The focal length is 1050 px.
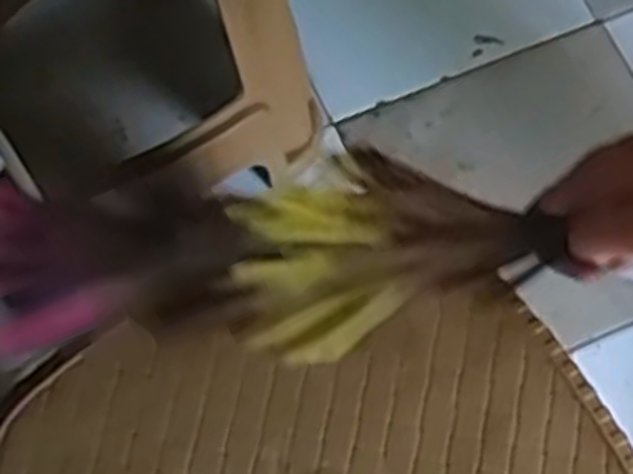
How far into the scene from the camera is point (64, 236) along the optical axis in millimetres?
443

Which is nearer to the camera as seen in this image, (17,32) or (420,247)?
(420,247)

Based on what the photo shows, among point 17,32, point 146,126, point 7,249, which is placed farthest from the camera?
point 146,126

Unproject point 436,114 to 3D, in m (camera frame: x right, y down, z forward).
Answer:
(0.117, -0.120, 1.030)

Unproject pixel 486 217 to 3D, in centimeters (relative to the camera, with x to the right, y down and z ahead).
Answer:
(7.8, -0.9, 47.9)

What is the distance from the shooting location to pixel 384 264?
46.9 centimetres

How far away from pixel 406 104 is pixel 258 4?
0.28 metres

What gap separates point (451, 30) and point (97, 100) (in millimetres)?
357

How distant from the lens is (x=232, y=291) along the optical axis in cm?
46.0

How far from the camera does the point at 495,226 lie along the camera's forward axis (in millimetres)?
481

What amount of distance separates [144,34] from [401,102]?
0.839 ft

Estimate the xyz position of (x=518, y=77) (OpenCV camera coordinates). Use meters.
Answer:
(0.200, -0.158, 1.044)

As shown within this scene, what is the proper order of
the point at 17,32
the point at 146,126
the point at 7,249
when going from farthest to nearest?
the point at 146,126, the point at 17,32, the point at 7,249

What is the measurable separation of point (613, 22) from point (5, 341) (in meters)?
0.80

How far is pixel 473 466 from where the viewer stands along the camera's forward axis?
1.516 feet

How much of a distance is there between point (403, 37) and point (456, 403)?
2.105ft

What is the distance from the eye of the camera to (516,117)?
102.5 cm

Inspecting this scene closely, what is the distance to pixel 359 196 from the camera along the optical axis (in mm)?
446

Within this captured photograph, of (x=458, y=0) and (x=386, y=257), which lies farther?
(x=458, y=0)

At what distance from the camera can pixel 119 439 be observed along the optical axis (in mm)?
469

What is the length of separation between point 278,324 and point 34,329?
107 millimetres

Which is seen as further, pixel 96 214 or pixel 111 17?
pixel 111 17

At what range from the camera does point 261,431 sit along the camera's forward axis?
468 mm
